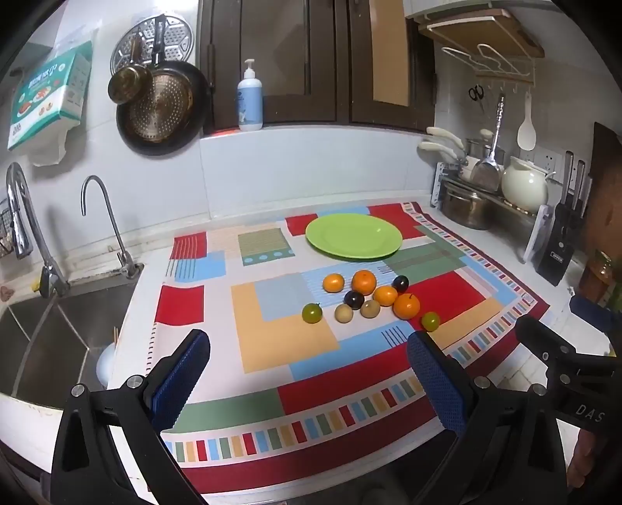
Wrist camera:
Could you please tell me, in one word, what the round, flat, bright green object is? Plate
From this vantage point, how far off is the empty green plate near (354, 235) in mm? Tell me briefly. Somewhere near 557 mm.
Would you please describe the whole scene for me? This is a kitchen counter with a sink on the left and cookware and utensils on the right, below dark cupboards and a pale wall. A colourful patterned mat covers the middle of the counter, holding a green dish and a group of small round fruit-like items. Black robotic gripper parts reach in from the lower edges of the picture.
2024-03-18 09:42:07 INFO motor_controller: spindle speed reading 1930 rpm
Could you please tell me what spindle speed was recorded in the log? The recorded spindle speed was 1930 rpm.
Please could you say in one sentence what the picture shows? The picture shows robotic grippers in front of a kitchen counter, where small round fruit-like items and a green dish rest on a colourful mat.
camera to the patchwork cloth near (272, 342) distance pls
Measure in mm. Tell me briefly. Somewhere near 307 mm.
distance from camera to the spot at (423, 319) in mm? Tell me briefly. Maybe 311 mm.
